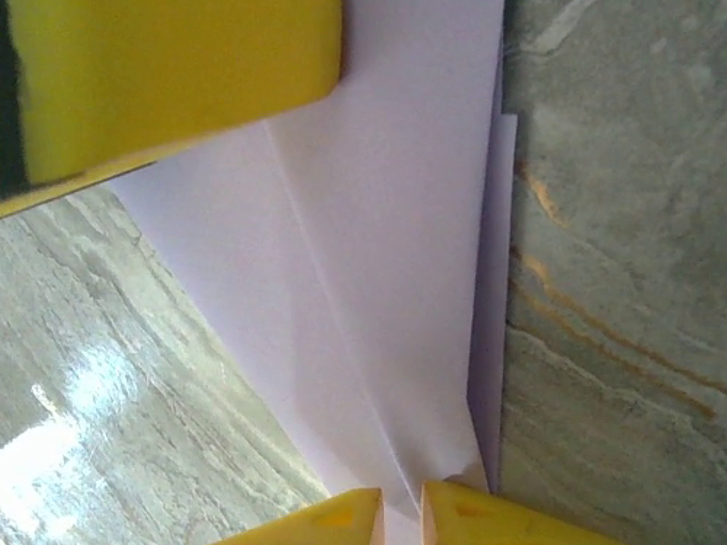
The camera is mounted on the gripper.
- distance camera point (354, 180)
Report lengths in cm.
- It's about 8.1 centimeters away.
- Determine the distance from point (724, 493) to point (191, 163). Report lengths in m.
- Just about 0.094 meters.
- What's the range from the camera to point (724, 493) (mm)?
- 62 millimeters from the camera.
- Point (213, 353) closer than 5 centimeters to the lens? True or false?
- false
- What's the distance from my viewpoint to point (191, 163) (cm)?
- That's 10.2 centimeters.
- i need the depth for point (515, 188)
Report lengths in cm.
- Looks like 6.8 centimeters.
